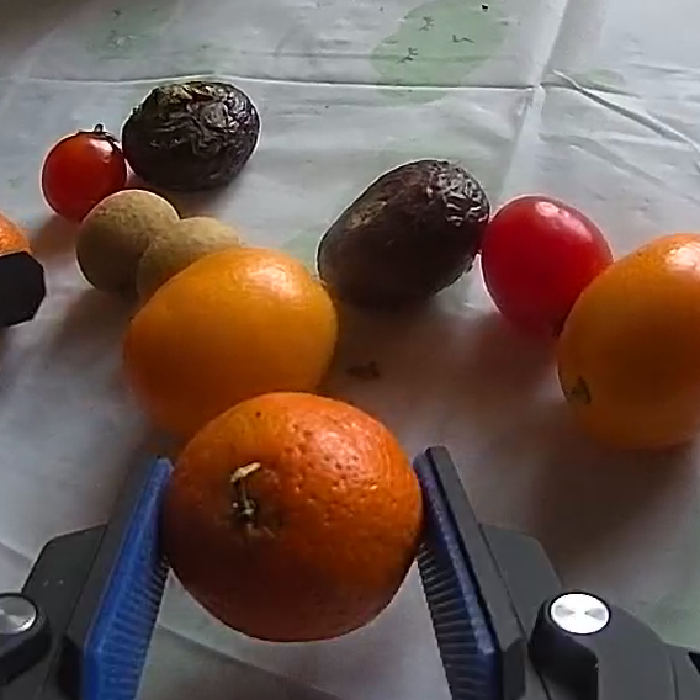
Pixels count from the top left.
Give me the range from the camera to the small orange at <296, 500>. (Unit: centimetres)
9.6
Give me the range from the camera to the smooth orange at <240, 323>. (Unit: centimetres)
14.1
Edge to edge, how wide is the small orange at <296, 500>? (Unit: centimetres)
3.6
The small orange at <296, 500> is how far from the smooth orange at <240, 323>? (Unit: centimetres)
5.1
